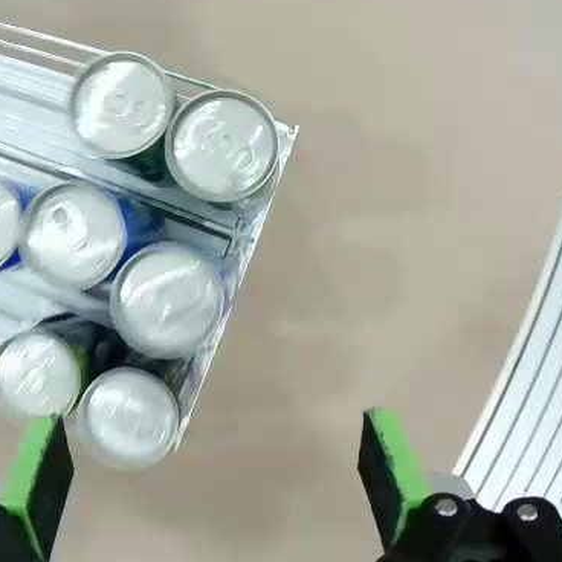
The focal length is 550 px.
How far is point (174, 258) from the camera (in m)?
0.250
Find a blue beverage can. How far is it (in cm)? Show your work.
Pixel: (83, 231)
Edges: (71, 285), (106, 191)
Span in pixels = √((106 - 71)² + (285 - 191)²) = 100 px
Physical span ≈ 4.8 cm
Depth = focal length × physical span / span in pixels = 550 × 4.8 / 100 = 26.4 cm
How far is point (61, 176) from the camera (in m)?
0.395
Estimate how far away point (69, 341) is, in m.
0.282
